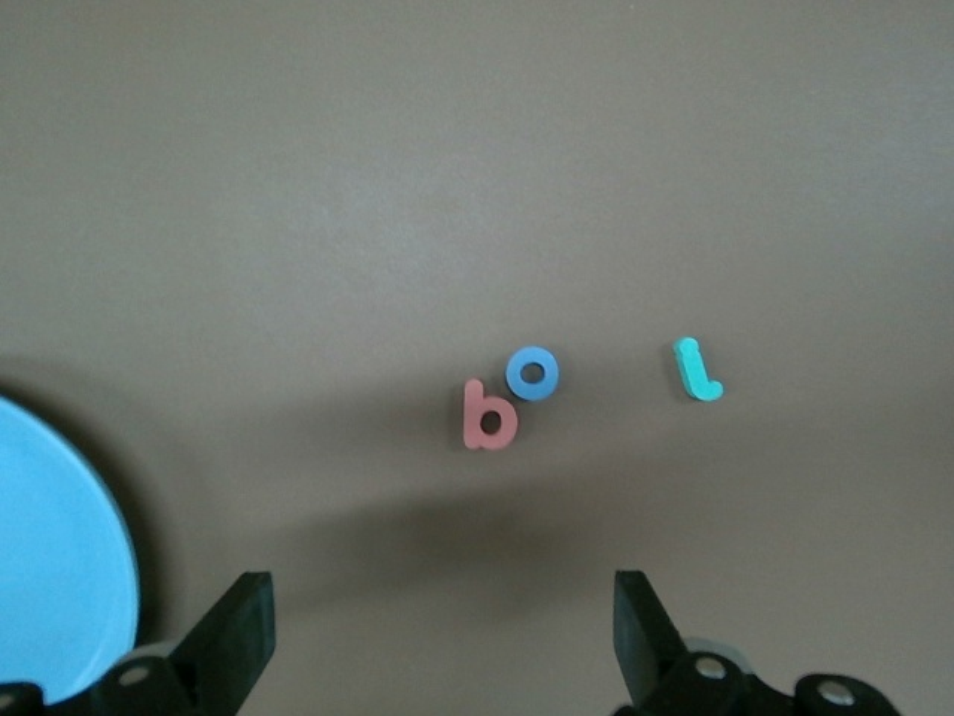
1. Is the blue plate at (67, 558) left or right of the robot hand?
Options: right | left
left
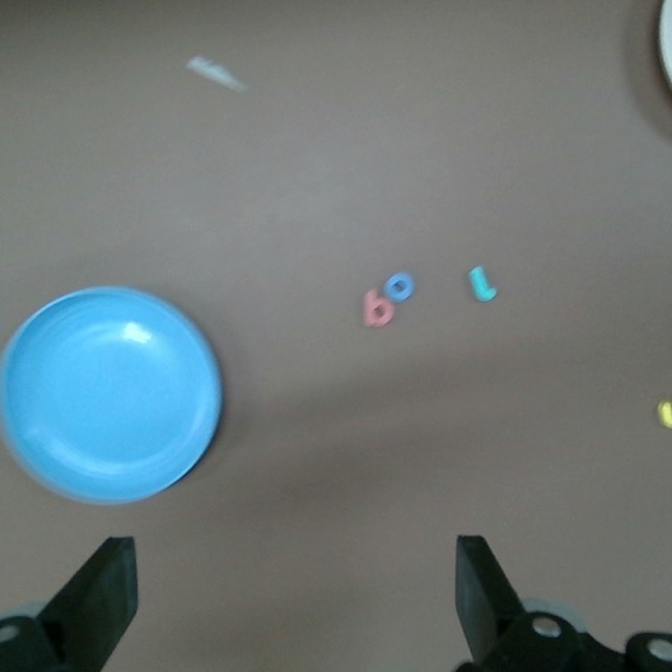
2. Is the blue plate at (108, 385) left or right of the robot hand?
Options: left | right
left
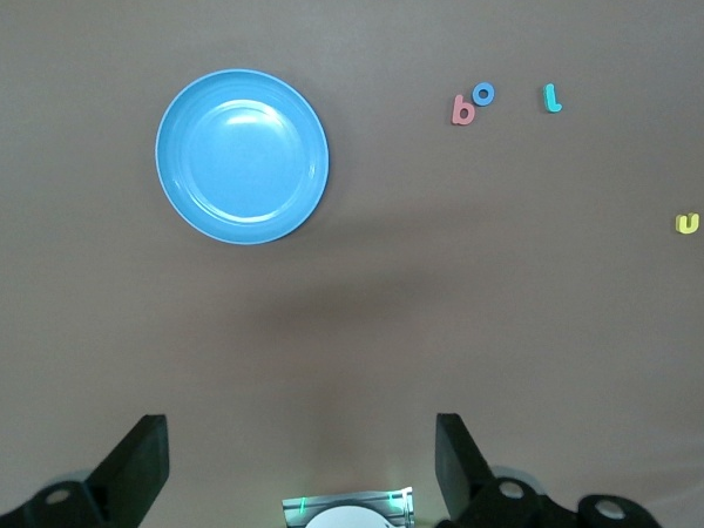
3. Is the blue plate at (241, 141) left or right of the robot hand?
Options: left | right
left
